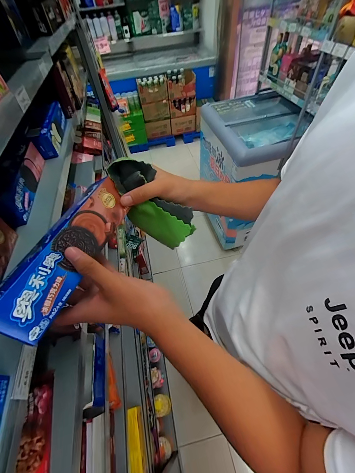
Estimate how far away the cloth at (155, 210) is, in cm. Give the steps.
Edges: (111, 163), (183, 241)
Real span ≈ 16.6 cm
Span in the image = sqrt((183 - 111)^2 + (241 - 163)^2) = 106 px
Focal length ≈ 210 px
Depth = focal length * real span / span in the image = 210 * 16.6 / 106 = 32.9 cm
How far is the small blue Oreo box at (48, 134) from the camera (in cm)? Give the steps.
Edges: (57, 101), (43, 158)
Real span ≈ 15.3 cm
Span in the image = sqrt((57 - 43)^2 + (158 - 101)^2) = 59 px
Depth = focal length * real span / span in the image = 210 * 15.3 / 59 = 54.5 cm
